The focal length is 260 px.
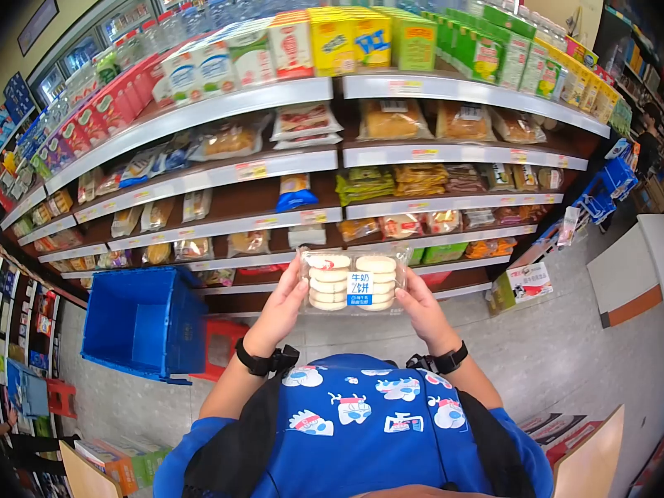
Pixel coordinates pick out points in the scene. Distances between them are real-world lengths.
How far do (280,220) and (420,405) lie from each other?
0.558m

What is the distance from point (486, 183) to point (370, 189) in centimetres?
38.1

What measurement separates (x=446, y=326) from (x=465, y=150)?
16.16 inches

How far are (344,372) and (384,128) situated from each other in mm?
468

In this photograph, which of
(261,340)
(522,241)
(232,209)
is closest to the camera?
(261,340)

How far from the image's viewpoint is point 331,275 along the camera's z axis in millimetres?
393

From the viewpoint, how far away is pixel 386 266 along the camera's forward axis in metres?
0.393

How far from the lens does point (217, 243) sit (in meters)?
0.905

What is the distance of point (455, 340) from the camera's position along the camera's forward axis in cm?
38.0

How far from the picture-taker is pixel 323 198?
67.8 centimetres

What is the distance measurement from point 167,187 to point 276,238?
0.412 m

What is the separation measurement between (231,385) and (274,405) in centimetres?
15.6

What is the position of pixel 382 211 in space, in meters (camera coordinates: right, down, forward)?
(0.142, -0.104, 0.699)

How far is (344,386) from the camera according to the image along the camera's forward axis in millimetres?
305

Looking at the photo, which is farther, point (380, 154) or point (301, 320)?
point (301, 320)

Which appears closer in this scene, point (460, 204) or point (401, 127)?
point (401, 127)

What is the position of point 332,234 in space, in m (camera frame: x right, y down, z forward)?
(0.003, -0.051, 0.887)

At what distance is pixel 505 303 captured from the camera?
115.2 cm

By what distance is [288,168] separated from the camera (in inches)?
20.41

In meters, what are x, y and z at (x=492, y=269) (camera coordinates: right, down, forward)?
(0.902, 0.115, 1.231)

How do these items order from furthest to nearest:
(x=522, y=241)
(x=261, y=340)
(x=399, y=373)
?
(x=522, y=241) > (x=261, y=340) > (x=399, y=373)

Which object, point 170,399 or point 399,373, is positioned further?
point 170,399

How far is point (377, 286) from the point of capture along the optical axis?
0.393 metres
